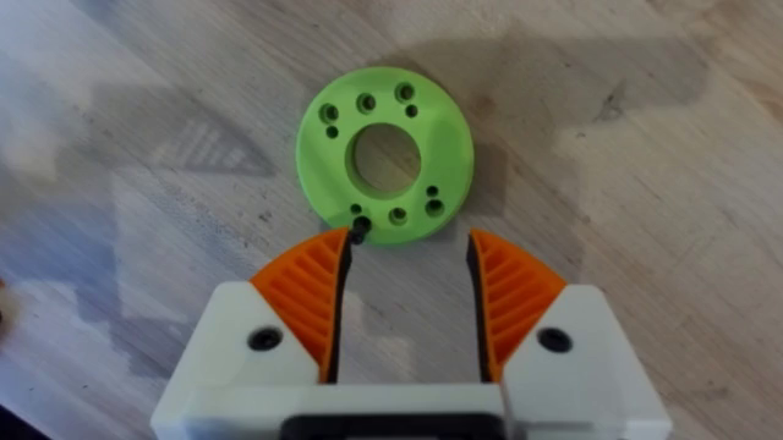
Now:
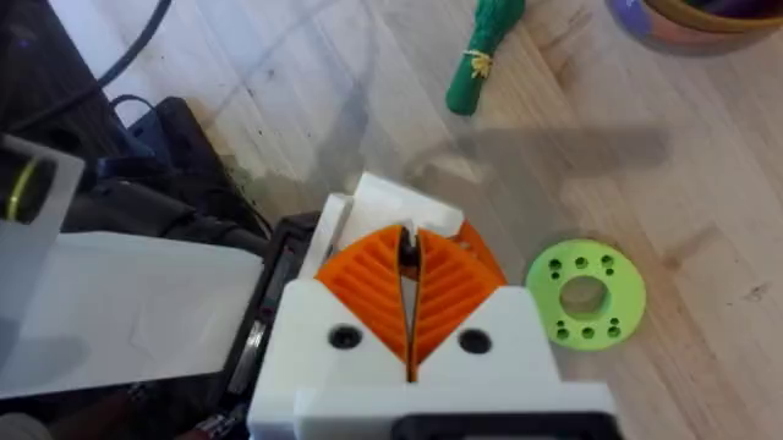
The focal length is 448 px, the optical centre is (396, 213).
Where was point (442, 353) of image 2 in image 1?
on the gripper
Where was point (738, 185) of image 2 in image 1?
out of view
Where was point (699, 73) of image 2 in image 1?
out of view
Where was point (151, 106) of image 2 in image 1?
out of view
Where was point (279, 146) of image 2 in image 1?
out of view
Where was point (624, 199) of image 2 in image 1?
[376, 31]
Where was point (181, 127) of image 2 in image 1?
out of view
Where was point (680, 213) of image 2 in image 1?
[463, 21]
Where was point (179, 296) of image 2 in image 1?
out of view
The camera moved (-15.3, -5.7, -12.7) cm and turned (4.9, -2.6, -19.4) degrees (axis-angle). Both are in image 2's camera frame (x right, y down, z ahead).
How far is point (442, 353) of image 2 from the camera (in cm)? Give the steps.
Same point in image 1: it moves with the camera, so can't triangulate
Depth ≈ 12.3 cm
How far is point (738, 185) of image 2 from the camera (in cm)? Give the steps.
Same point in image 1: out of view, so can't triangulate
Depth ≈ 33.7 cm
